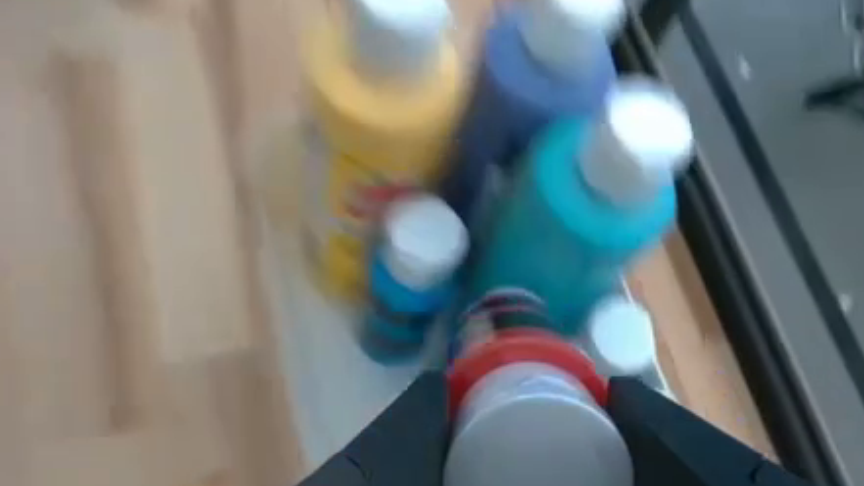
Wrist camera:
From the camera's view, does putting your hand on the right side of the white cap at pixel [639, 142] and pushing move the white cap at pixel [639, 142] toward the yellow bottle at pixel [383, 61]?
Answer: Yes.
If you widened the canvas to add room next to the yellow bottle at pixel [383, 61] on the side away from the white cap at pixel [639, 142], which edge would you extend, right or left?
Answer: Left.
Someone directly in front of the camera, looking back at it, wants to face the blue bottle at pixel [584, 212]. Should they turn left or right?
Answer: Left.
